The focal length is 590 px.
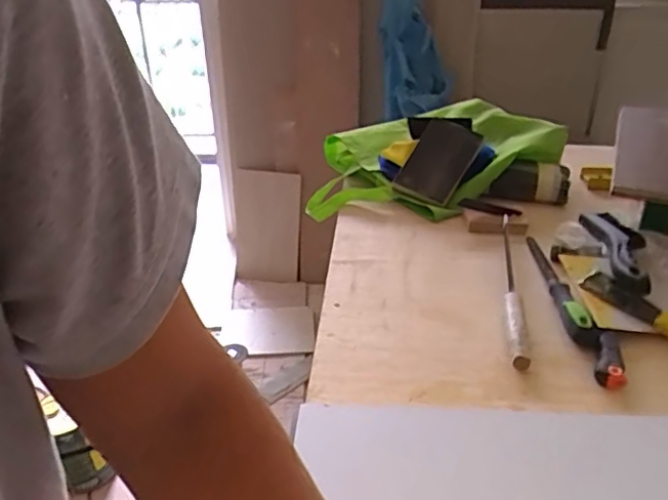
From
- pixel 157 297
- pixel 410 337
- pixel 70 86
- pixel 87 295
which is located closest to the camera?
pixel 70 86

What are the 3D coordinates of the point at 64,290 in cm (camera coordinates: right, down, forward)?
(-9.5, 1.4, 20.7)

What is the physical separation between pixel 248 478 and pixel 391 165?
0.763 meters

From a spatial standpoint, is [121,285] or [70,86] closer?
[70,86]

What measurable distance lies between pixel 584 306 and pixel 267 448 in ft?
1.633

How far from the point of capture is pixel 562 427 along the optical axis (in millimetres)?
506

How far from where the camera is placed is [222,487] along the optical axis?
0.932 ft

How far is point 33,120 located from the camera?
0.185 metres

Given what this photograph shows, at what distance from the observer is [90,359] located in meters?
0.232

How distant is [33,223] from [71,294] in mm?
31

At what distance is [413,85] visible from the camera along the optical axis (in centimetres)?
176.7

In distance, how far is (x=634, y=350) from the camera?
2.123 feet

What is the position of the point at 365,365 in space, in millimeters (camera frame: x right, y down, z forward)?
(34, 126, 643)

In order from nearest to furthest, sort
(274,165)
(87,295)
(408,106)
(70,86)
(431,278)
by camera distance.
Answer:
(70,86) < (87,295) < (431,278) < (408,106) < (274,165)

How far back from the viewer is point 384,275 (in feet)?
2.589

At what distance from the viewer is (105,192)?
0.215 metres

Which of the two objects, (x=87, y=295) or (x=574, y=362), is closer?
(x=87, y=295)

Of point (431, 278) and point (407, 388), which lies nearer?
point (407, 388)

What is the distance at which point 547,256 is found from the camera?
0.794 m

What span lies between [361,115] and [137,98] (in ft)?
5.488

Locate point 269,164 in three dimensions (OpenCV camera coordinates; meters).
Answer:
(-0.226, -0.302, 2.075)

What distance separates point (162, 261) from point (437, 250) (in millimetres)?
639

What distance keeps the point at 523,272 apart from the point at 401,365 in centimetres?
24.6
